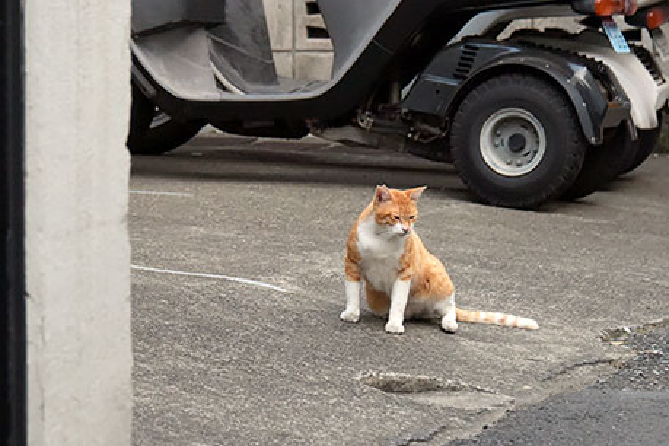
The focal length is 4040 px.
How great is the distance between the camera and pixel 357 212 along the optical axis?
19.4m

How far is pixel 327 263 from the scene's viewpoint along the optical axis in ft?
55.6

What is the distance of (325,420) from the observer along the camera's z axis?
40.8ft

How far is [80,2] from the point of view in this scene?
323 inches

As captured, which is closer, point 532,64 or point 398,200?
point 398,200

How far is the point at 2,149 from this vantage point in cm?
788

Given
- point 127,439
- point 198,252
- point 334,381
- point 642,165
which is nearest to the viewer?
point 127,439

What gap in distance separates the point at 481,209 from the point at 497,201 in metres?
0.09

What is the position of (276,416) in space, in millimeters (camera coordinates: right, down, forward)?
(-179, 594, 12419)

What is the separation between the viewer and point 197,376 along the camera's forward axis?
13021 millimetres

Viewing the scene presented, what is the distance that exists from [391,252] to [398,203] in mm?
202

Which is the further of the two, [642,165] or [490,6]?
[642,165]

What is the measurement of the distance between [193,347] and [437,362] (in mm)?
935

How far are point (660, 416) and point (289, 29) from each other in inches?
480

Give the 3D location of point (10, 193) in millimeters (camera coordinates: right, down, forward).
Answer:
(-635, -59, 7913)

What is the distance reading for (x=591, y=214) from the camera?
19850mm

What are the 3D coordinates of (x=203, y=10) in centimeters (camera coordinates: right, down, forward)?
(-70, -113, 2142)

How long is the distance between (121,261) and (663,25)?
49.8 ft

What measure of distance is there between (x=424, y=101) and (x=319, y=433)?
8.07 m

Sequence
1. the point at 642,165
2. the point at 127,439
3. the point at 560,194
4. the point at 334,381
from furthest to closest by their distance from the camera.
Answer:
the point at 642,165
the point at 560,194
the point at 334,381
the point at 127,439

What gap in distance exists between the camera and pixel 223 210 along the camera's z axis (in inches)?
753

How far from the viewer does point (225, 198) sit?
19.8 metres

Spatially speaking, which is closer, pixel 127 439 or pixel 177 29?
pixel 127 439
